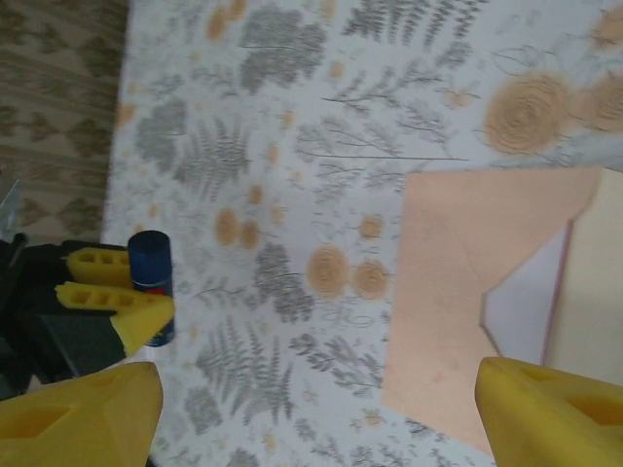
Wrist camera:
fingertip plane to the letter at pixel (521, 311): 10 cm
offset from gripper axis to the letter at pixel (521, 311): 11 cm to the right, 5 cm down
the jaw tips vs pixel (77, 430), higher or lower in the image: higher
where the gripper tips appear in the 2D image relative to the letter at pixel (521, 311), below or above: below
